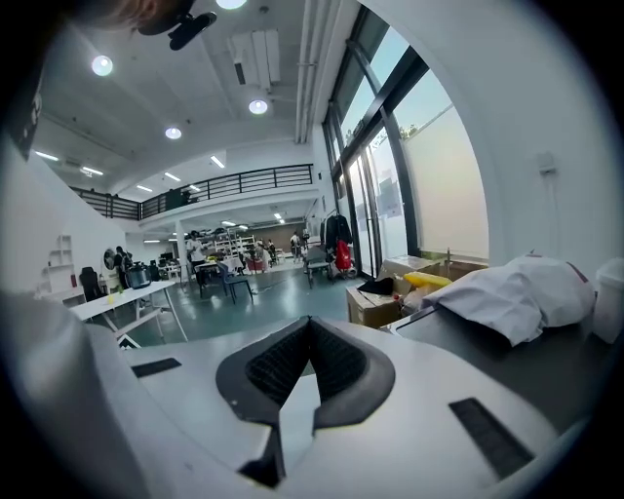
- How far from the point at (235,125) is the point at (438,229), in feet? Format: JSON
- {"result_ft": 22.0}
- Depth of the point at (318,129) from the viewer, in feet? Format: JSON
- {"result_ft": 12.8}
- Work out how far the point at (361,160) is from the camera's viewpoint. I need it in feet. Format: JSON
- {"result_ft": 7.4}
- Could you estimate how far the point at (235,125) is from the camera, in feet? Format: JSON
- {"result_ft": 13.9}
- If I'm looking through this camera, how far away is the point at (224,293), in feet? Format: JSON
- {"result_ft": 10.0}
